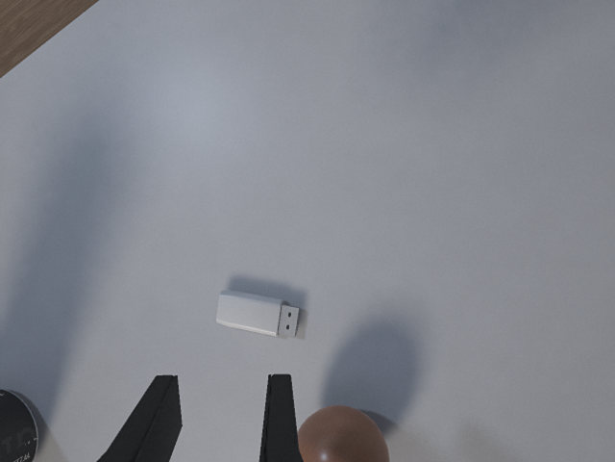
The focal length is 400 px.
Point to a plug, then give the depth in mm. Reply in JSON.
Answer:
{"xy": [258, 314], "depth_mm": 198}

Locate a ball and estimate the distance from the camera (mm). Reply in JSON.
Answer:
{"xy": [341, 437], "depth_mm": 162}

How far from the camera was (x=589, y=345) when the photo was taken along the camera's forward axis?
0.176 meters

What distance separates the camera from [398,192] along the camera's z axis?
0.631 ft

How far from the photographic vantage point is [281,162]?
0.669ft

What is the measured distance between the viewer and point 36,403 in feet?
0.765

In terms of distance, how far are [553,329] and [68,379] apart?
0.253 metres

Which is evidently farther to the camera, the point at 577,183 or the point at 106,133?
the point at 106,133

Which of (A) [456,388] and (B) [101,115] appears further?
(B) [101,115]

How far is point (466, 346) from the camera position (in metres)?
0.186

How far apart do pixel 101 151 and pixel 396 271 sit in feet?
0.566

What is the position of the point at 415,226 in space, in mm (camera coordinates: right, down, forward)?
(51, -2, 191)

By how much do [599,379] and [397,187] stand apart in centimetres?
12.1

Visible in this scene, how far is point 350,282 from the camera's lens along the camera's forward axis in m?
0.197

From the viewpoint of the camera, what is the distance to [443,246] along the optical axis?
0.188 metres

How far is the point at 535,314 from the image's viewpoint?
0.180 metres

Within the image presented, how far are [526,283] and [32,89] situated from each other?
28.3 cm

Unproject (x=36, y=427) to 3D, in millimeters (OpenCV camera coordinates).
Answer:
(-153, 111, 227)
